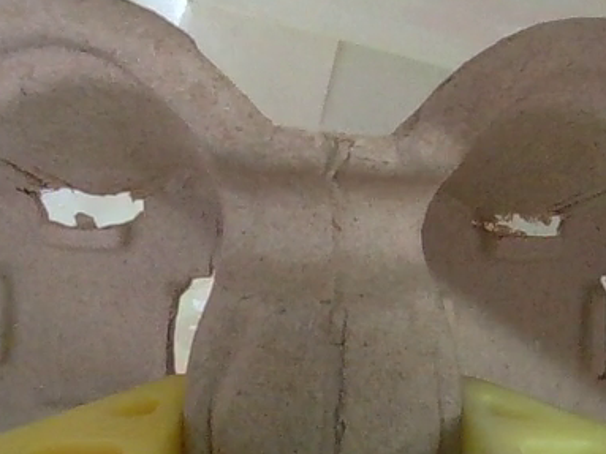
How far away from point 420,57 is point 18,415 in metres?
0.204

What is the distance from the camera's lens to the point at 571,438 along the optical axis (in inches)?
2.85

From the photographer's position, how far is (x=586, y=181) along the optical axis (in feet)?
0.309

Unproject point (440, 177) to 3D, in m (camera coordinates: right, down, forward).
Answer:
(0.018, -0.006, 0.079)

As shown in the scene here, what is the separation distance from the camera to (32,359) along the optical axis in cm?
11.5

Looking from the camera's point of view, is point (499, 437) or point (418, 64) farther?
point (418, 64)

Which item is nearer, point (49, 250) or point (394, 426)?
point (394, 426)

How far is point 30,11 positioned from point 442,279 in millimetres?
72

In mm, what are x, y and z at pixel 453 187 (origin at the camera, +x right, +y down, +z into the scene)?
(24, -6, 97)

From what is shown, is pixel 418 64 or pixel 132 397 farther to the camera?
pixel 418 64

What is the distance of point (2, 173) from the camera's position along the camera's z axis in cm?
10.0

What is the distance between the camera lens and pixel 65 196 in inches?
4.20

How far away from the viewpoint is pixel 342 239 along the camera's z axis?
7.5 centimetres

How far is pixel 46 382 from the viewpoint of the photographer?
0.378 feet

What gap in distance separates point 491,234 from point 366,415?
0.147 feet

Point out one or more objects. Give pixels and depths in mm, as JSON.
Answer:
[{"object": "carrier", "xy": [326, 264], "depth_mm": 75}]

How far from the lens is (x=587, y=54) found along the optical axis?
7.4 cm

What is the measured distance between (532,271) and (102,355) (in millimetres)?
77
